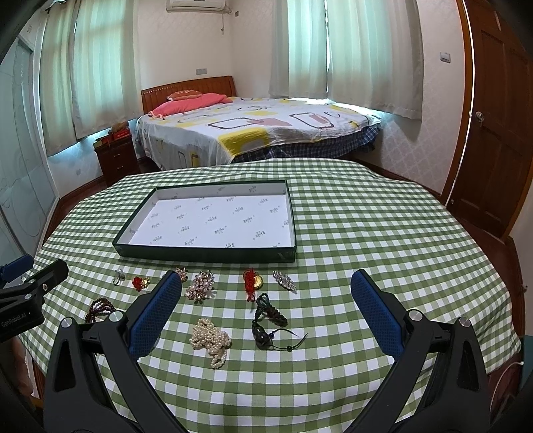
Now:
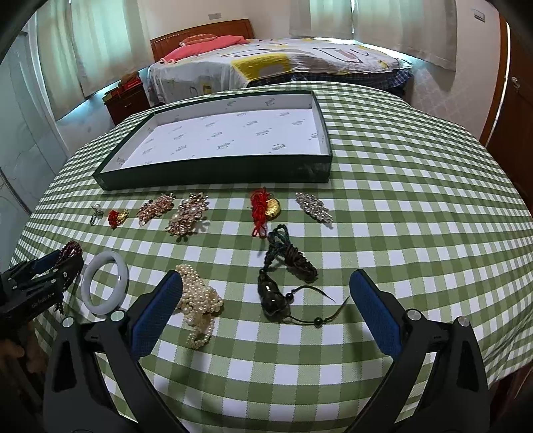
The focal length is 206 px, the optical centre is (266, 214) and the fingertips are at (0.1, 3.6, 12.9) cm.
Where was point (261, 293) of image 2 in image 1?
[254, 333]
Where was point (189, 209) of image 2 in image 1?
[203, 282]
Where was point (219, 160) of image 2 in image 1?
[220, 249]
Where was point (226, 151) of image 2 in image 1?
[221, 236]
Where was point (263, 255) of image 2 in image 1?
[253, 312]
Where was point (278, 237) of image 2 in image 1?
[262, 301]
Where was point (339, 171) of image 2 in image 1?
[303, 252]
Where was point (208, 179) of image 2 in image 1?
[211, 259]
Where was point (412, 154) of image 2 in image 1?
[362, 229]
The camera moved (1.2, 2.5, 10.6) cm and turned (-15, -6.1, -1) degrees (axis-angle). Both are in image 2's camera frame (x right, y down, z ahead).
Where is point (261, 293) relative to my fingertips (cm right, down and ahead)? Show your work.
Same point in image 1: (254, 333)
Lens distortion: too large to triangulate
Depth ~ 13.3 cm
Right of the camera ~ -0.4 cm
Down from the camera ~ 5.3 cm
Offset = (right, down, depth) - fingertips = (-0.4, 5.3, 13.3) - (0.1, 3.6, 12.9) = (-0.5, 1.7, 0.4) cm
Between the fingers? maybe
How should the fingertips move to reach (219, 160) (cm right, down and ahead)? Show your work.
Same point in image 1: (220, 249)
Lens distortion: too large to triangulate
Depth ~ 19.2 cm
Right of the camera ~ -4.6 cm
Down from the camera ~ -5.3 cm
Offset = (right, down, depth) - fingertips = (-4.6, -5.3, 19.2) - (0.1, 3.6, 12.9) = (-4.7, -8.9, 6.3) cm
Between the fingers? no
